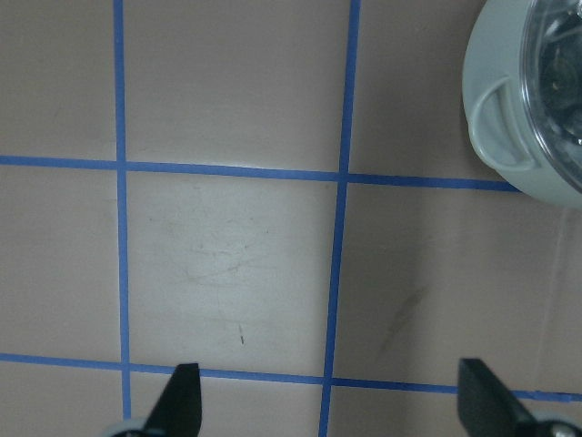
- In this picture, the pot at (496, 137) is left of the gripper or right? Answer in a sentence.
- For the pot at (496, 137), it's right.
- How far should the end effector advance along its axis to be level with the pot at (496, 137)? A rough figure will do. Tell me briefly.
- 19 cm along the approach axis.
